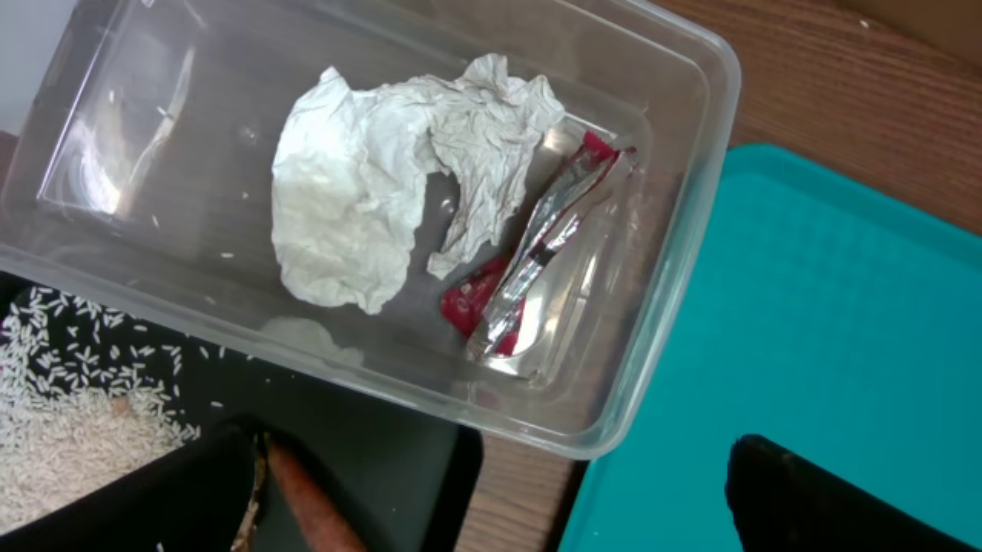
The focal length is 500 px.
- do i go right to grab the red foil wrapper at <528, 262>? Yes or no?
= yes
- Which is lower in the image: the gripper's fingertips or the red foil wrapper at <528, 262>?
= the gripper's fingertips
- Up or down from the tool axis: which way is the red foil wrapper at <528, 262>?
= down
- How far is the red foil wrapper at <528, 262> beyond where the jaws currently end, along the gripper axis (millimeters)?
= 175
